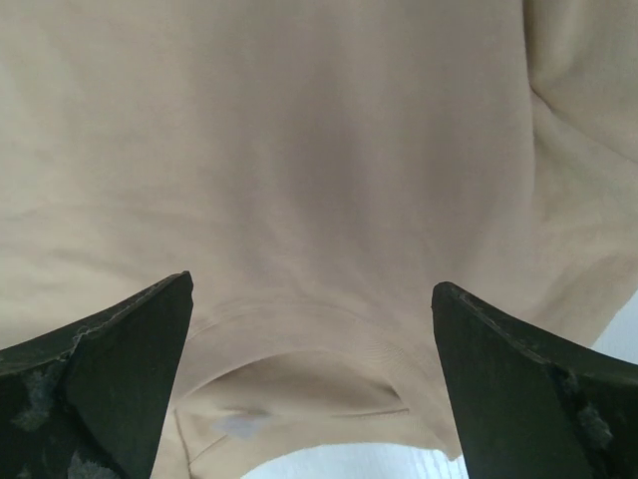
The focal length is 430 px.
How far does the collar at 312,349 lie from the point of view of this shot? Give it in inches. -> 8.7 inches
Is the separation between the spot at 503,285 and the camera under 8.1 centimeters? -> no
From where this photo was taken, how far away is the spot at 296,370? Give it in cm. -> 22.6 centimeters
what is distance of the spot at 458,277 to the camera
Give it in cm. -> 19.3 centimeters
